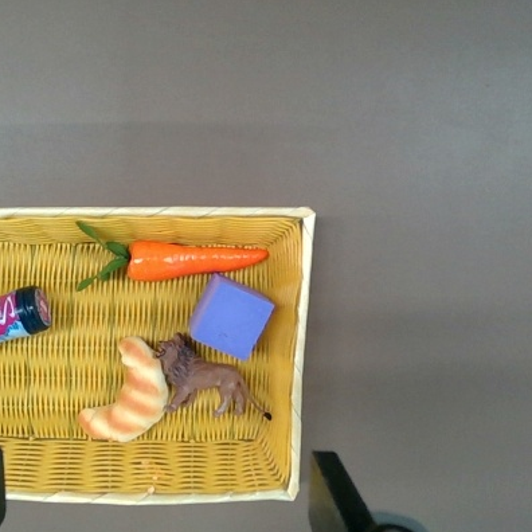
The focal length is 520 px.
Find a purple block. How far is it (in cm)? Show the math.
Location: (230, 317)
Edge pixels: (199, 302), (261, 333)
Size in pixels = √((261 - 199)² + (333 - 302)²) = 69 px
Actual size ≈ 6.5 cm
Distance = focal length × actual size / size in pixels = 520 × 6.5 / 69 = 49.0 cm
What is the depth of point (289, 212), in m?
0.482
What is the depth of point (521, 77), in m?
0.531
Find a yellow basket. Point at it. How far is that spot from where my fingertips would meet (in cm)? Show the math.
Where the fingertips would meet: pixel (162, 462), depth ≈ 16.4 cm
Yellow basket: pixel (12, 395), depth ≈ 56.8 cm
Forward = object depth - fingertip depth = 56.8 - 16.4 = 40.4 cm
Right of the fingertips ≈ -19.1 cm
Down from the fingertips ≈ 7.4 cm
Total distance = √(forward² + right² + down²) = √(40.4² + (-19.1)² + 7.4²) = 45.3 cm
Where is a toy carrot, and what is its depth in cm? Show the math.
Location: (149, 261)
Edge pixels: (114, 256), (268, 256)
Size in pixels = 268 - 114 = 154 px
Actual size ≈ 15.6 cm
Distance = focal length × actual size / size in pixels = 520 × 15.6 / 154 = 52.7 cm
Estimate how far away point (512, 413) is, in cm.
57.7
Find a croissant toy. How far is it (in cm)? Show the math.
Location: (135, 411)
Edge pixels: (107, 438), (153, 356)
Size in pixels = √((153 - 107)² + (438 - 356)²) = 94 px
Actual size ≈ 10.1 cm
Distance = focal length × actual size / size in pixels = 520 × 10.1 / 94 = 55.9 cm
